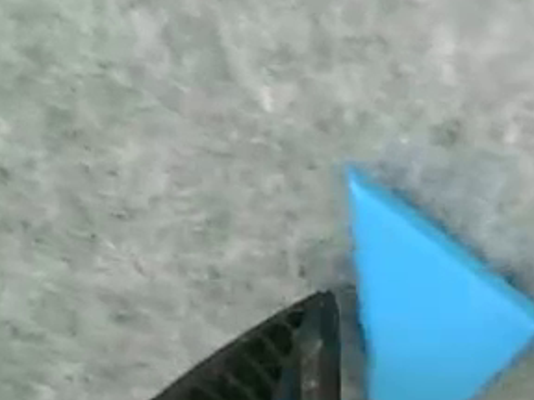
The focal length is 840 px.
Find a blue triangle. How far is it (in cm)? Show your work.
Location: (431, 312)
Opposite edges: (357, 320), (532, 300)
Apparent span = sqrt((532 - 357)^2 + (320 - 300)^2) = 176 px
Real span: about 2.5 cm
Depth = focal length * real span / apparent span = 840 * 2.5 / 176 = 11.9 cm
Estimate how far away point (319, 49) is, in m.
0.107
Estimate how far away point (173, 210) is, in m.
0.117
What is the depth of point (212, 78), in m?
0.108
